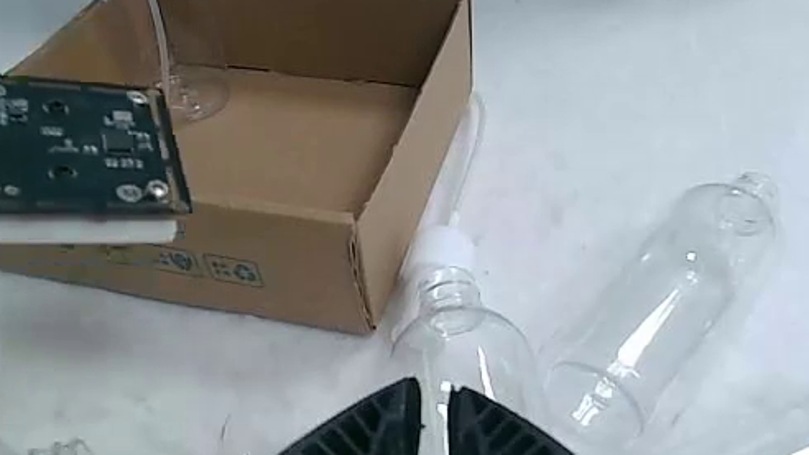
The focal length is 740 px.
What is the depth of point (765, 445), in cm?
24.6
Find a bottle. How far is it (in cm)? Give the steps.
Position in the image: (615, 362)
Edge pixels: (620, 276), (706, 339)
Size in pixels = sqrt((706 - 620)^2 + (339 - 276)^2) = 107 px
Real size: about 4.2 cm
Depth = focal length * real size / size in pixels = 740 * 4.2 / 107 = 29.0 cm
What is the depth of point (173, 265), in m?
0.267
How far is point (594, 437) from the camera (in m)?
0.247
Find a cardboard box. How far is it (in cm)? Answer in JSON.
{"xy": [311, 176], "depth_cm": 35.3}
